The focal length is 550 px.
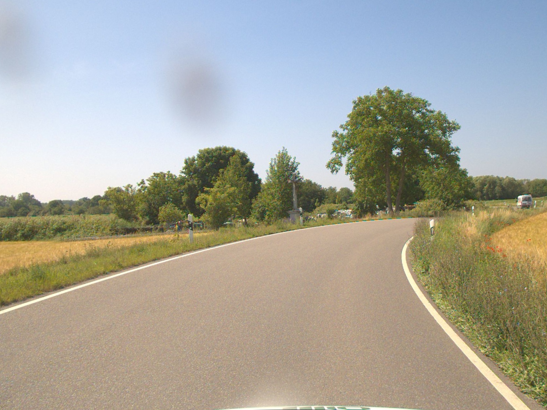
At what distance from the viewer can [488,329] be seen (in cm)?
573

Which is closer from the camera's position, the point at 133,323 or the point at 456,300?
the point at 133,323

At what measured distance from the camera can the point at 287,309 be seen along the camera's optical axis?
776cm

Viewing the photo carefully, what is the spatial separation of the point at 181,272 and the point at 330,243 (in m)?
8.89

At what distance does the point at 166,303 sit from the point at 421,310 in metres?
3.71

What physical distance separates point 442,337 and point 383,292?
310 cm

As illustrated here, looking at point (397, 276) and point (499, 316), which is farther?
point (397, 276)

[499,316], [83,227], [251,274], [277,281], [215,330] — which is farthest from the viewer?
[83,227]

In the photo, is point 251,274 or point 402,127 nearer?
point 251,274

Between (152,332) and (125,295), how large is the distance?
2.71 m

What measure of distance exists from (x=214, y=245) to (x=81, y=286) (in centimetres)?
861

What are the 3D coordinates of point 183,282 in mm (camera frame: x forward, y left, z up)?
(10171, 1647, -1348)

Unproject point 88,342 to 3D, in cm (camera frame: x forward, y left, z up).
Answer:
(598, 197, -140)

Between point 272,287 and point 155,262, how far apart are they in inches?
175

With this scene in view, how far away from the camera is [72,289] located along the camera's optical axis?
9.22m

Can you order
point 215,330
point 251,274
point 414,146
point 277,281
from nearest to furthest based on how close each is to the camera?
point 215,330, point 277,281, point 251,274, point 414,146

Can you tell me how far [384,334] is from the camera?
641cm

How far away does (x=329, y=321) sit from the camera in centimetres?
713

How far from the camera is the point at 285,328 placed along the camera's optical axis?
22.3 ft

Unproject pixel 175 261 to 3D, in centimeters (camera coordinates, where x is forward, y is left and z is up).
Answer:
(1344, 236, -131)

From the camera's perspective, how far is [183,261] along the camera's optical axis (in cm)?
1356

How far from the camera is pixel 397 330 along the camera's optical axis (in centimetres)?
666

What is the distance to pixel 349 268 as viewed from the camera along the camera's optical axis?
12760 millimetres
